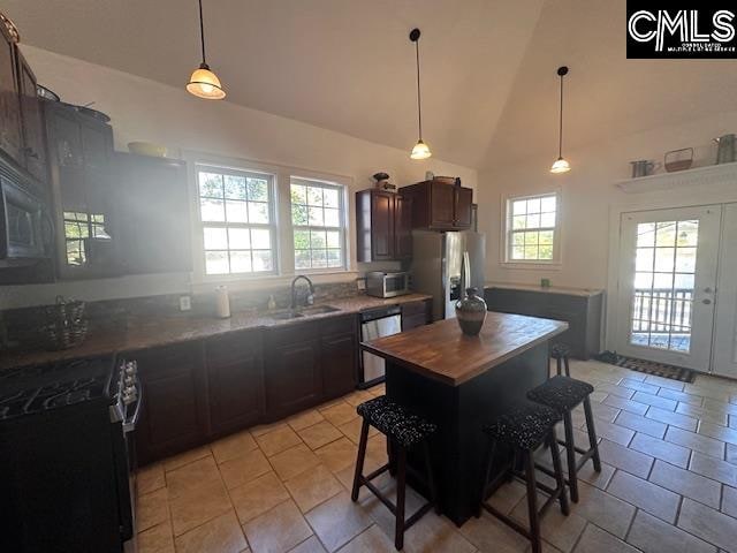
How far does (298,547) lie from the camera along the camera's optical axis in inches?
60.9

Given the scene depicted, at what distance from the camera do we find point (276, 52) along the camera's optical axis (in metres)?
2.69

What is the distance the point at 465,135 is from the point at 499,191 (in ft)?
4.13

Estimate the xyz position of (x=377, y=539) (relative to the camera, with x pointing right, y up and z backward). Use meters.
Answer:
(0.05, -1.39, -1.57)

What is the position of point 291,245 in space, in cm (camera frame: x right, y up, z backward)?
(-89, 35, -345)

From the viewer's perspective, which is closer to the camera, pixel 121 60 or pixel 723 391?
pixel 121 60

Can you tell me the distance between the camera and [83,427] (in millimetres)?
1338

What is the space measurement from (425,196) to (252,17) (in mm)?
2632

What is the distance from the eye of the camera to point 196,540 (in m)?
1.60

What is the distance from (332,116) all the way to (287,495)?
3.63 meters

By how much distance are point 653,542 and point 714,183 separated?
382 cm

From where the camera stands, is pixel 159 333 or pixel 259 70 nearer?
pixel 159 333

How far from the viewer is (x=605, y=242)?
4.13 meters

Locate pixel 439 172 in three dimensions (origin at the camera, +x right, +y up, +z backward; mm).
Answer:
(1183, 1741, -4973)

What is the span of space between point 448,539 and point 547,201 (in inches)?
187

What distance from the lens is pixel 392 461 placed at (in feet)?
6.55

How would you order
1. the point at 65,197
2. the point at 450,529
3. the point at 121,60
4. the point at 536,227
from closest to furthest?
the point at 450,529 < the point at 65,197 < the point at 121,60 < the point at 536,227

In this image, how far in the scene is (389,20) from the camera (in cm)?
273

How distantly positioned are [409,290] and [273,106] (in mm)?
2770

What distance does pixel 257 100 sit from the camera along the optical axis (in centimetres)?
302

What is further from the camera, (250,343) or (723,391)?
(723,391)

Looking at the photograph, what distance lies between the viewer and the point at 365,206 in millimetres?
3895

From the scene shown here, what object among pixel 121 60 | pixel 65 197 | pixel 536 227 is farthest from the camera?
pixel 536 227
